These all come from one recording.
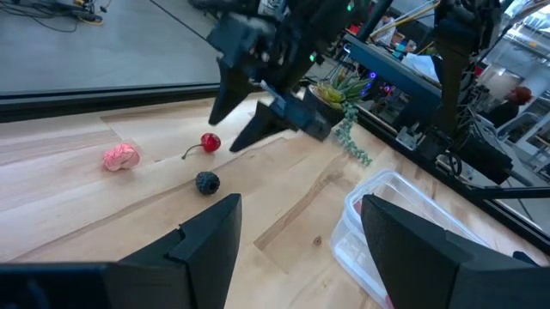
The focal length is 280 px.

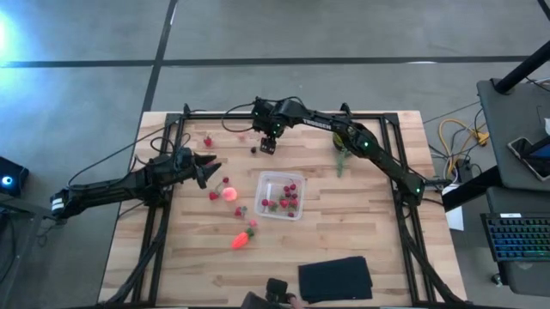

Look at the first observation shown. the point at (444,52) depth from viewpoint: 48 cm
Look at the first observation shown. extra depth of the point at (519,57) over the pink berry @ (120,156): 310 cm
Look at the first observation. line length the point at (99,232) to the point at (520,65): 456 cm
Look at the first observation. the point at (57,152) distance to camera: 25 cm
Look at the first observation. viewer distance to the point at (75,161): 25 cm
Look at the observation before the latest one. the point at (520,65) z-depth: 335 cm
